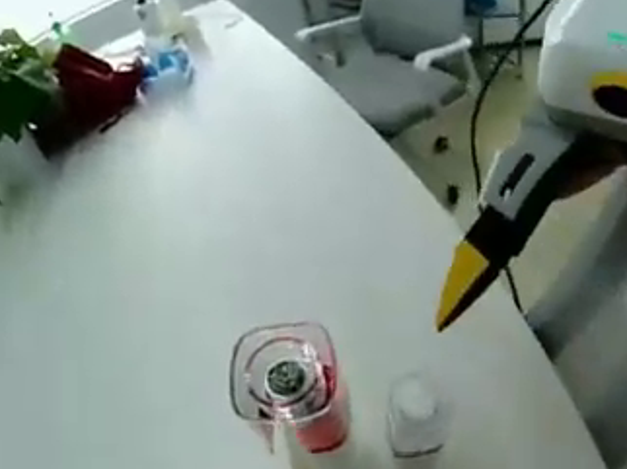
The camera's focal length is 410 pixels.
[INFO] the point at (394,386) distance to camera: 11 inches
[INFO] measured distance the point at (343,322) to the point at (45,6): 88 inches
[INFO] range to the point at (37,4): 60 inches
